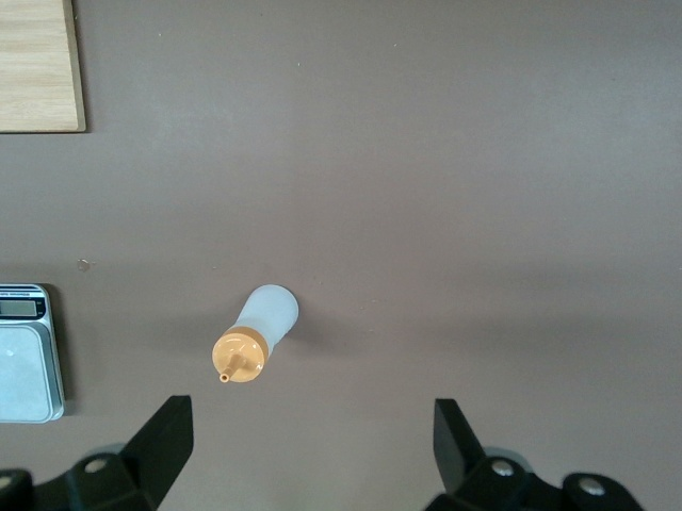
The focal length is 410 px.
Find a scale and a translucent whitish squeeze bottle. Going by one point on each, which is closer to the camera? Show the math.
Scale: at (32, 393), depth ~ 56.7 cm
Translucent whitish squeeze bottle: at (269, 316), depth ~ 46.6 cm
Comparison: 46.6 < 56.7
Answer: translucent whitish squeeze bottle
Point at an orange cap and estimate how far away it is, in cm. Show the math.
Position in the image: (240, 351)
Edge pixels: (212, 354), (268, 354)
Size in pixels = 268 - 212 = 56 px
True size ~ 5.5 cm
Distance from the camera = focal length * true size / size in pixels = 410 * 5.5 / 56 = 40.3 cm
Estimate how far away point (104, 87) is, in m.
0.517
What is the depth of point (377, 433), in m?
0.590
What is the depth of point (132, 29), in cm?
50.2
